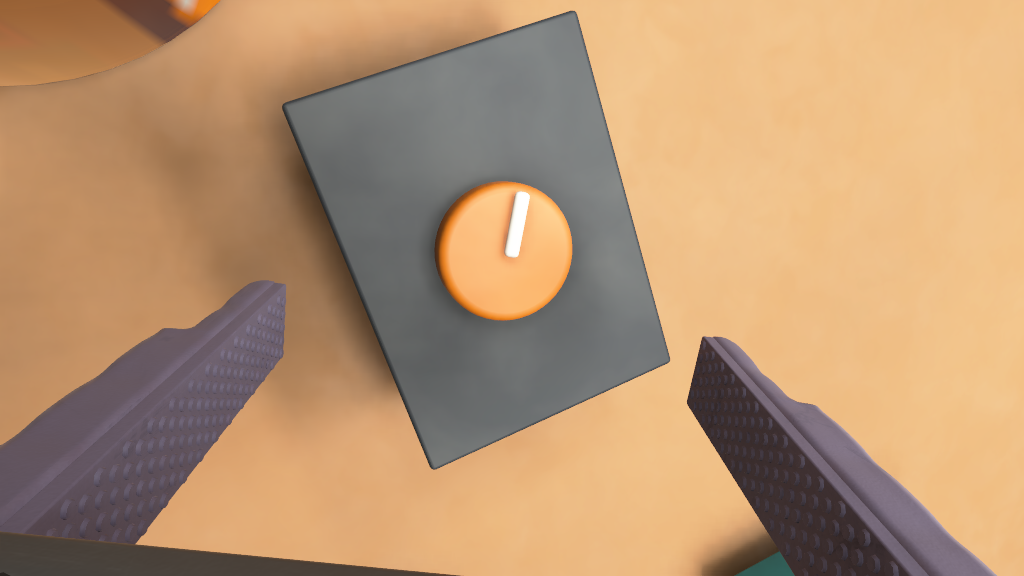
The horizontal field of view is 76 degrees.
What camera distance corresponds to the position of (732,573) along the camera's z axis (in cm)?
46.3

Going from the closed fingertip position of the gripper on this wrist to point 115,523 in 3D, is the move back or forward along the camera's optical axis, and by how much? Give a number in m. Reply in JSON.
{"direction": "back", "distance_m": 0.097}

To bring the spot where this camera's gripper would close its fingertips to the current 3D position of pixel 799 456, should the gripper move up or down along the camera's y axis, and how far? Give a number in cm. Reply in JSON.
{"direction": "down", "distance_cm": 1.8}

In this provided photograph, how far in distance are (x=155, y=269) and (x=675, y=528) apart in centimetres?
35.0

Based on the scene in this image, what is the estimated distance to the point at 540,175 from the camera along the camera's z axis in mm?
270

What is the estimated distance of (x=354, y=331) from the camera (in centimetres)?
35.1

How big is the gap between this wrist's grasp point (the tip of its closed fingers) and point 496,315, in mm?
58

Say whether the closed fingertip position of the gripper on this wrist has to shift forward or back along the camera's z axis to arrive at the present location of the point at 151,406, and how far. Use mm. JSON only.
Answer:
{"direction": "back", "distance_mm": 86}

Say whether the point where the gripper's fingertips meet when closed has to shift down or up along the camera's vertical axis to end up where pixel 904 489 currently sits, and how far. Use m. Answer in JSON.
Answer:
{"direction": "down", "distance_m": 0.022}

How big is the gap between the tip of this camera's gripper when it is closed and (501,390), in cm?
8.1

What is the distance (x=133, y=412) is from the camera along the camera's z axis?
118 millimetres

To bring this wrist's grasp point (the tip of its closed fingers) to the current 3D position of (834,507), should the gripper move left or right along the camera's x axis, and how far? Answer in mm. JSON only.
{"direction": "right", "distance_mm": 67}

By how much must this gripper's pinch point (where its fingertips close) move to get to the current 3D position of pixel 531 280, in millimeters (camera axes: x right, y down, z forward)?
(14, -21, 59)

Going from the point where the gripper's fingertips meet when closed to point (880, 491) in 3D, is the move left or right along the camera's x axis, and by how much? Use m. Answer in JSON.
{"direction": "right", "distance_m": 0.077}

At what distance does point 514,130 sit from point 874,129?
11.15 inches

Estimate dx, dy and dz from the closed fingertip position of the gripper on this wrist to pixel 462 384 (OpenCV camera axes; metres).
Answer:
(-0.015, 0.023, 0.071)

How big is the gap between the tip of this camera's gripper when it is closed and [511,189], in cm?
7.5

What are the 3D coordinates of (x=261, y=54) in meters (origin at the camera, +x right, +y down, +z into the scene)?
(-0.118, -0.110, 0.312)

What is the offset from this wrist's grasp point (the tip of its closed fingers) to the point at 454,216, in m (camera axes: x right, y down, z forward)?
(-0.016, -0.045, 0.045)

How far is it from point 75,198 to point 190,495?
0.158 meters
